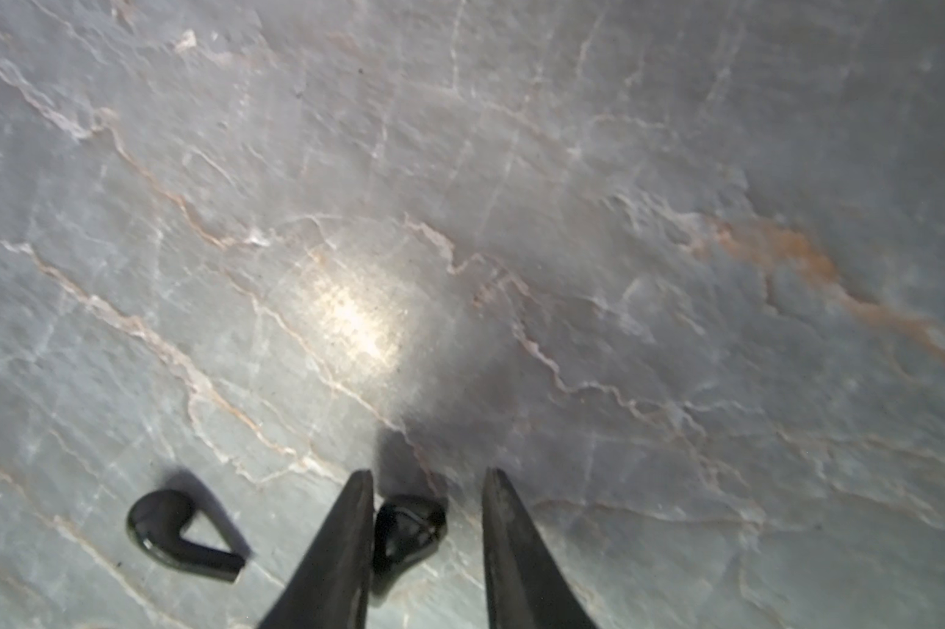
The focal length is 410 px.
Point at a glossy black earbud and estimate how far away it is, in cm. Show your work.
Pixel: (161, 512)
Endpoints: (142, 496), (212, 577)
Span in pixels = sqrt((212 - 142)^2 + (577 - 496)^2) = 107 px
Actual span ≈ 2.7 cm
Distance = focal length * actual span / span in pixels = 410 * 2.7 / 107 = 10.3 cm
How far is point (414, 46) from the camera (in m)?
0.083
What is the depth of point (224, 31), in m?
0.090
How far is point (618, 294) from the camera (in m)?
0.084
